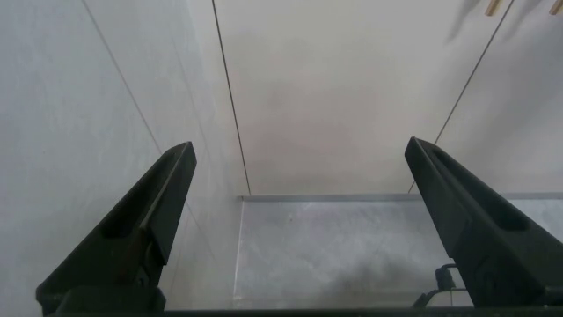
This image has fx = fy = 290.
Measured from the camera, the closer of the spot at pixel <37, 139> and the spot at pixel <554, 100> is the spot at pixel <37, 139>.
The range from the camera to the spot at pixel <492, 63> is 44.8 cm.
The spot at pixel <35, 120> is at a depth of 16.6 cm.
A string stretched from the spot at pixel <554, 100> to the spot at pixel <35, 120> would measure 73.3 cm.
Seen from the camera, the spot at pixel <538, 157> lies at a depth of 63.5 cm.
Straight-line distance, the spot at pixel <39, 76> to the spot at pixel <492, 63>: 56.3 cm.
